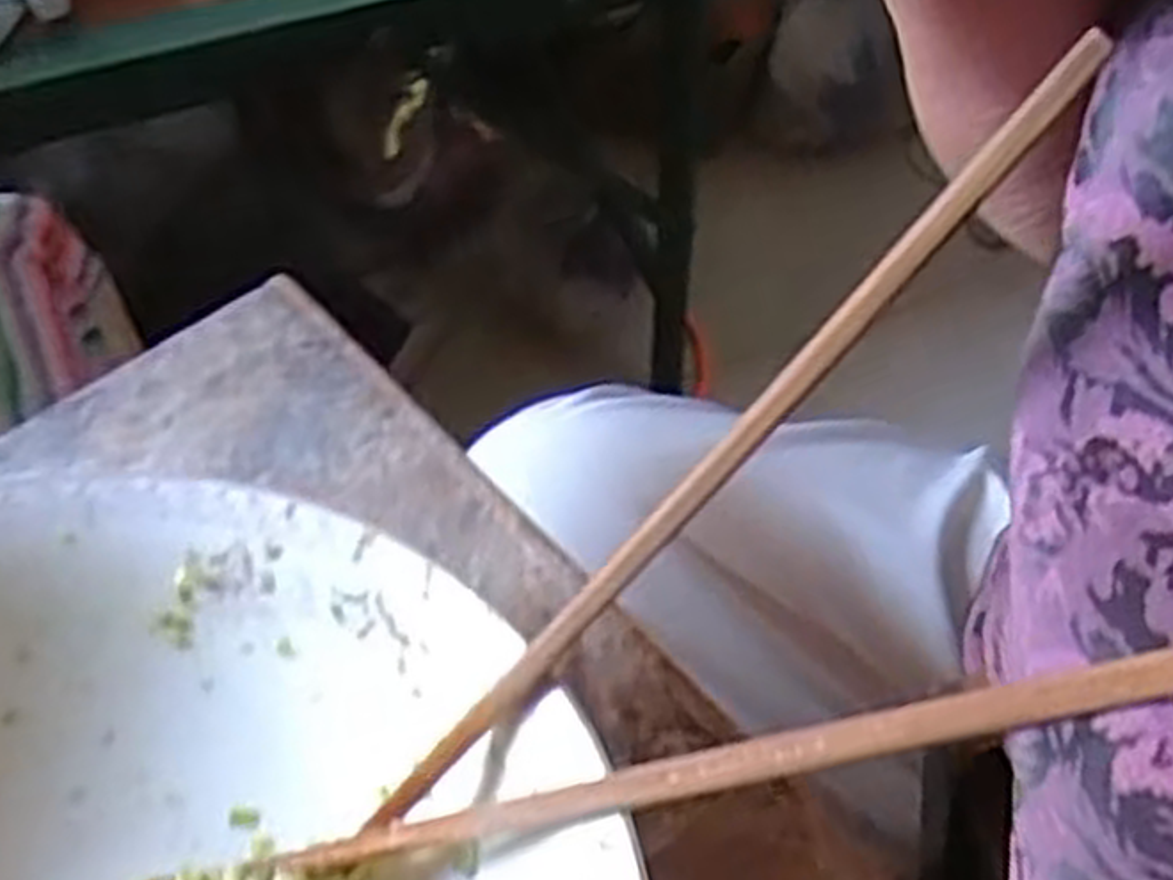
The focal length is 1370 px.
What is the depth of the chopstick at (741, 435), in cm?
23.5
